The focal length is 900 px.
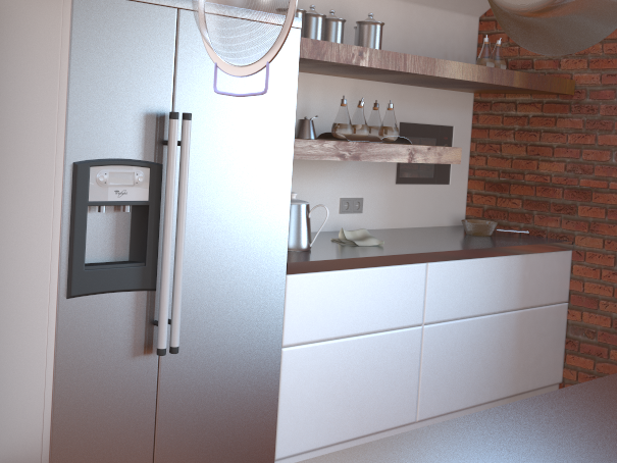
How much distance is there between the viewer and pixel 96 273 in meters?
2.81

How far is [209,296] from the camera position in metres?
3.13

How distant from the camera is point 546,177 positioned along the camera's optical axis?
15.7 feet

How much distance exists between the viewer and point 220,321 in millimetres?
3173

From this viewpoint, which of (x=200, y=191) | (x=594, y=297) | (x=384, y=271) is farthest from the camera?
(x=594, y=297)

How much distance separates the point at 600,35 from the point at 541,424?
2.35 ft

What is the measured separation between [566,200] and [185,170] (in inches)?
99.4

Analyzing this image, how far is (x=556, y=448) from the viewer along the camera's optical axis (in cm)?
139

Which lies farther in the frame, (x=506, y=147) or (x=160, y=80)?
(x=506, y=147)

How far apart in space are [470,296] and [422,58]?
1.12 m

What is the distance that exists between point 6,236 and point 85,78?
25.4 inches

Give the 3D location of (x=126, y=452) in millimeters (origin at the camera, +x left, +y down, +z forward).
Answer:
(588, 715, 2985)

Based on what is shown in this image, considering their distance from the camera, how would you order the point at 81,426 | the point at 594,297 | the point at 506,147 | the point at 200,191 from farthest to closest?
1. the point at 506,147
2. the point at 594,297
3. the point at 200,191
4. the point at 81,426

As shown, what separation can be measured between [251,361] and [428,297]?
997 millimetres

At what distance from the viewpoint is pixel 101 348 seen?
2868mm

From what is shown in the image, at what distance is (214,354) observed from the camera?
10.4 feet

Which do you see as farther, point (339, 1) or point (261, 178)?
point (339, 1)

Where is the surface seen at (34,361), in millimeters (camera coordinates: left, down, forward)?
(857, 404, 2865)

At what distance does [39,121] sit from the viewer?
281cm

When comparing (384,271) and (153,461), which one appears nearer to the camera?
(153,461)

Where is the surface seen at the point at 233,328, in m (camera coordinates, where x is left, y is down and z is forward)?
(0.27, 0.34, 3.21)

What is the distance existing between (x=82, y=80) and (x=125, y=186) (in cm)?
36

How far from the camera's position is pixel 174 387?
10.1 ft
